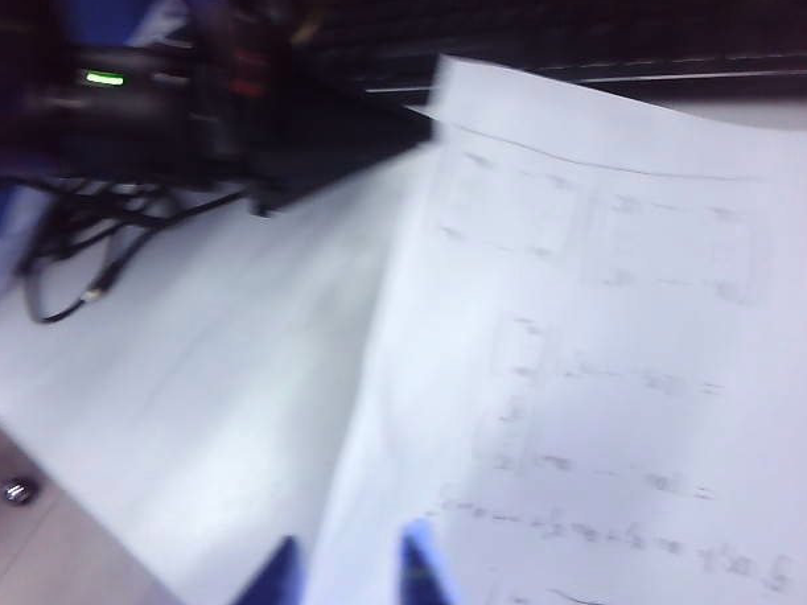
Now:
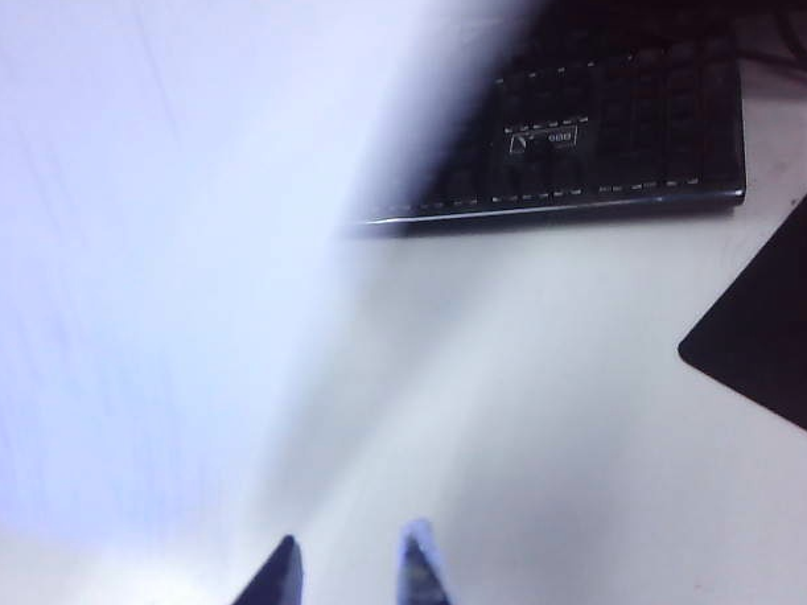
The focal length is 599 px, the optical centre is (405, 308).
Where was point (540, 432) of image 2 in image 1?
[765, 360]
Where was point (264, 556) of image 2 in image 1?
[401, 454]
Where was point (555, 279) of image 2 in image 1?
[798, 169]
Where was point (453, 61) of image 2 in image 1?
out of view
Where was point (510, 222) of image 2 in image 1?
[739, 92]
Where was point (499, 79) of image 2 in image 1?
out of view
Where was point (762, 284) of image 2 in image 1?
out of view
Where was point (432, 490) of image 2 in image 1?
[609, 411]
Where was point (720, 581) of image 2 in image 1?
out of view
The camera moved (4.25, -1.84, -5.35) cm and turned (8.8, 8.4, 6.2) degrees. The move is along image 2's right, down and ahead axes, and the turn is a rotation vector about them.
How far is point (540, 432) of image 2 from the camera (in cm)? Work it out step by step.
Match in image 1: (765, 360)
Lens distortion: small
With the camera's turn undone = (765, 360) rotated by (-8.8, -8.4, -6.2) degrees = (668, 414)
Parallax in x = 668 − 540 = 128 px
Pixels from centre = 668 − 405 = 263 px
Depth = (focal length × move right − pixels from centre × move ahead) ÷ parallax = (599 × 4.25 − 263 × (-5.35)) ÷ 128 = (2545.75 − (-1407.05)) ÷ 128 = 3952.8 ÷ 128 = 30.9 cm
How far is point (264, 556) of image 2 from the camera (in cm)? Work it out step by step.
Match in image 1: (401, 454)
Lens distortion: small
With the camera's turn undone = (401, 454) rotated by (-8.8, -8.4, -6.2) degrees = (332, 563)
Parallax in x = 332 − 264 = 68 px
Pixels from centre = 332 − 405 = -73 px
Depth = (focal length × move right − pixels from centre × move ahead) ÷ parallax = (599 × 4.25 − (-73) × (-5.35)) ÷ 68 = (2545.75 − 390.55) ÷ 68 = 2155.2 ÷ 68 = 31.7 cm
